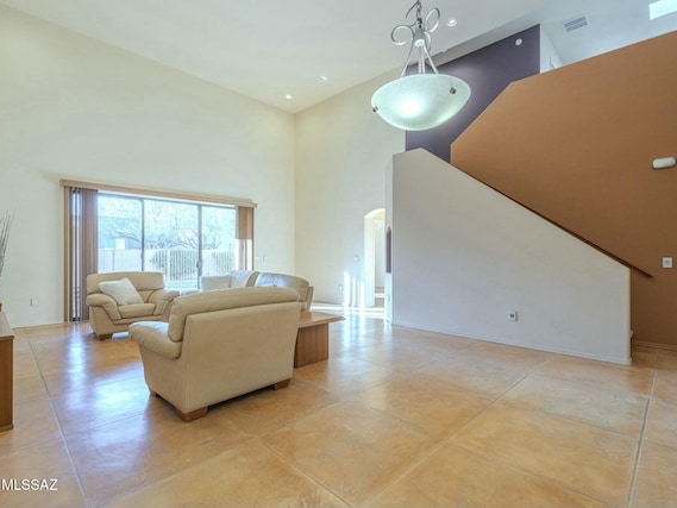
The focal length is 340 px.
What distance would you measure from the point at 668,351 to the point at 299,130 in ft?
29.0

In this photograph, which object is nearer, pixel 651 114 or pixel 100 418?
pixel 100 418

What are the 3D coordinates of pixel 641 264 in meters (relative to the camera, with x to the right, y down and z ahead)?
(4.14, 0.15, 4.66)

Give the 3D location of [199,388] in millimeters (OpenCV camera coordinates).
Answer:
(-1020, 985, 2462)

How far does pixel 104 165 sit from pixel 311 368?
5686 millimetres

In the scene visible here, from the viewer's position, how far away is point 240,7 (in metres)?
5.51

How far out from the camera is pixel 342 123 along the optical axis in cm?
849

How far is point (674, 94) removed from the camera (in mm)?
4393

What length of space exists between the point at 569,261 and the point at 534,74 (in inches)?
151

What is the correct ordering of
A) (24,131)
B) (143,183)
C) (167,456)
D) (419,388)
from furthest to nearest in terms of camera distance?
(143,183)
(24,131)
(419,388)
(167,456)

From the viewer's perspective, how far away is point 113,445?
7.04 ft

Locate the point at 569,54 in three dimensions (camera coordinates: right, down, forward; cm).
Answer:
(478, -414, 706)

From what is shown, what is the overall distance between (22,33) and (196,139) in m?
3.10

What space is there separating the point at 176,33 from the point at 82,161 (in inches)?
114

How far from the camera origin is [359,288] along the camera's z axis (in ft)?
26.4

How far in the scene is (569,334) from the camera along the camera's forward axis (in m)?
4.23

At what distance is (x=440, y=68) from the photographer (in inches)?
294

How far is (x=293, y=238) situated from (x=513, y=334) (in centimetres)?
640

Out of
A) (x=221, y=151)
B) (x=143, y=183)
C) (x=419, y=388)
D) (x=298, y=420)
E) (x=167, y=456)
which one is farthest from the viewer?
(x=221, y=151)

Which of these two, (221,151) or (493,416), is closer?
(493,416)

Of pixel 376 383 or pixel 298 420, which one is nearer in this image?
pixel 298 420

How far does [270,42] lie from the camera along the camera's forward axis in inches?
254

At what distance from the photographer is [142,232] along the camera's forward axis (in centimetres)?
703
